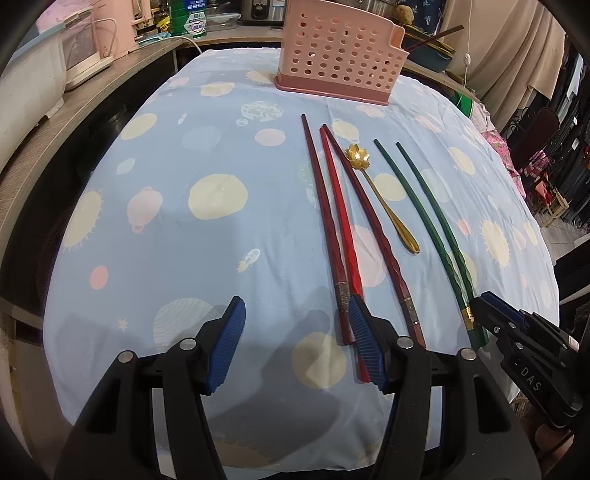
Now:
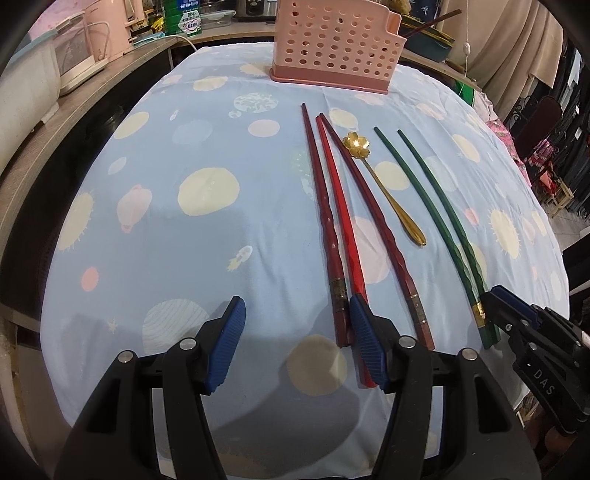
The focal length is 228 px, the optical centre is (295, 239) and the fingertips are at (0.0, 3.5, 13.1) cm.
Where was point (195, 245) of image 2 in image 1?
[206, 248]
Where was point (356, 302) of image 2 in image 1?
[355, 304]
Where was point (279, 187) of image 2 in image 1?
[285, 195]
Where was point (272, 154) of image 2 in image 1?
[278, 163]
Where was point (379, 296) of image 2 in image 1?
[376, 299]
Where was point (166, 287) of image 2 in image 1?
[178, 286]
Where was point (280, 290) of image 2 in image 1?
[286, 292]
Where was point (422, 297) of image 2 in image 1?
[415, 300]
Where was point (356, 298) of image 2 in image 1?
[355, 300]
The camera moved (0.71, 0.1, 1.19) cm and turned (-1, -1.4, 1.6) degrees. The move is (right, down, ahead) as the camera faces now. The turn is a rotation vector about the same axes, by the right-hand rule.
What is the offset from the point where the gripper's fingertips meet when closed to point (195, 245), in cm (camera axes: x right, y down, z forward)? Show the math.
In image 1: (206, 248)
Lens distortion: small
Without the rotation = (206, 248) rotated by (1, 1.4, -1.6) degrees = (213, 246)
Disparity in x = 213 - 195 = 18 px
Pixels from centre = 213 - 295 = -82 px
Depth = (focal length * move right - pixels from centre * move ahead) / disparity = (228 * 0.71 - (-82) * 1.19) / 18 = (161.88 - (-97.58)) / 18 = 259.46 / 18 = 14.4 cm
Right of the camera: about -6.8 cm
Down from the camera: about 0.4 cm
Offset = (right, down, depth) - fingertips = (-6.8, 0.4, 14.4) - (0.0, 3.5, 13.1) = (-6.8, -3.1, 1.3) cm
Would the fingertips close on that exact spot? no
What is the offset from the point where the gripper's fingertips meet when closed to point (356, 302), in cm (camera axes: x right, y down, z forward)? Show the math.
In image 1: (355, 304)
Lens distortion: small
Without the rotation = (355, 304) rotated by (1, 1.4, -1.6) degrees = (362, 298)
Disparity in x = 362 - 356 = 6 px, too small to triangulate
Depth by eye: about 11.1 cm
Right of the camera: about 3.1 cm
Down from the camera: about 3.3 cm
Offset = (right, down, depth) - fingertips = (3.1, 3.3, 11.1) - (0.0, 3.5, 13.1) = (3.1, -0.2, -2.0) cm
Would the fingertips close on that exact spot? maybe
